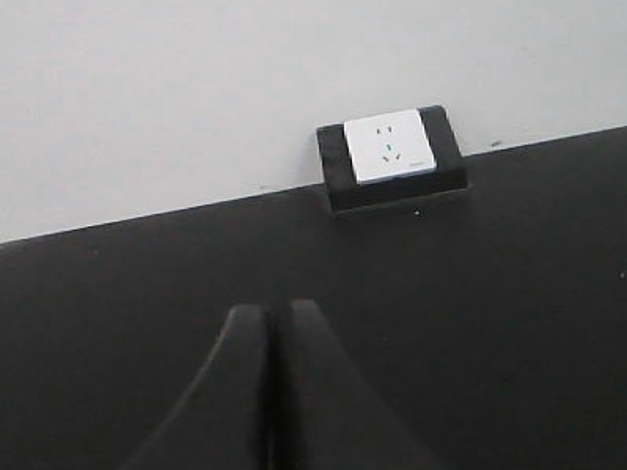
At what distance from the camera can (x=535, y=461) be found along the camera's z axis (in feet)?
1.509

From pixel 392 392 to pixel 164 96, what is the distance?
44.7 centimetres

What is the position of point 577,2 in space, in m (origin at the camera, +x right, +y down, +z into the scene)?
(0.284, -0.251, 0.833)

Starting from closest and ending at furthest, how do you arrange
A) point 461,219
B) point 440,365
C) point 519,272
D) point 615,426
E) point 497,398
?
1. point 615,426
2. point 497,398
3. point 440,365
4. point 519,272
5. point 461,219

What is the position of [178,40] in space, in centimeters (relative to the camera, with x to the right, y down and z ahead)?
(-14.3, -20.7, 80.3)

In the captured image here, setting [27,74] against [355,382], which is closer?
[355,382]

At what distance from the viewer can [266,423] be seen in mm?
98

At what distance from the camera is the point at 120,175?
0.863 metres

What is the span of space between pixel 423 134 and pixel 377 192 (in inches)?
3.40

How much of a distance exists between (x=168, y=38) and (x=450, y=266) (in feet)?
1.244

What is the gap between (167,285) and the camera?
2.346 feet

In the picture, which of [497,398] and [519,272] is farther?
[519,272]

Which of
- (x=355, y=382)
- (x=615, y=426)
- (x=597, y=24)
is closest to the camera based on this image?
(x=355, y=382)

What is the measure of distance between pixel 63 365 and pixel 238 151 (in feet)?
1.107

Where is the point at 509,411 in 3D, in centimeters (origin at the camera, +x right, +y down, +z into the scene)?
(12.0, 10.7, 50.0)

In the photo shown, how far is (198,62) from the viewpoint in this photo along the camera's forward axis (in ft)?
2.681

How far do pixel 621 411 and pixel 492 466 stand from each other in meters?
0.090

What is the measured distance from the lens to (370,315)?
62.2 centimetres

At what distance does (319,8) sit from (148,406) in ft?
1.497

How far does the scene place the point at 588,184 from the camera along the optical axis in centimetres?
77.8

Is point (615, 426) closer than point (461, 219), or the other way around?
point (615, 426)

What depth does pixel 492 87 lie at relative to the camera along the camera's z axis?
86.7 centimetres

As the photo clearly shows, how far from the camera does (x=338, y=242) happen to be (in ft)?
2.437
